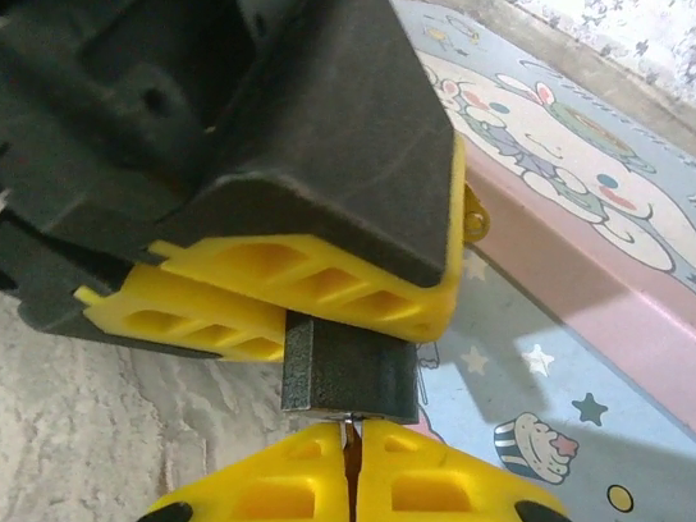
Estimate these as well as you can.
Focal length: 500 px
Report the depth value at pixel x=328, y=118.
60 millimeters
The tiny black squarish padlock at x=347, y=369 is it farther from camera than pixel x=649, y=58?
no
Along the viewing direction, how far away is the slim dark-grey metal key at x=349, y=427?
88 millimeters
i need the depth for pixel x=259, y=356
102 millimeters
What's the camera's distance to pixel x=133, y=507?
125 millimeters
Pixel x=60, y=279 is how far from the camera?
67 millimeters
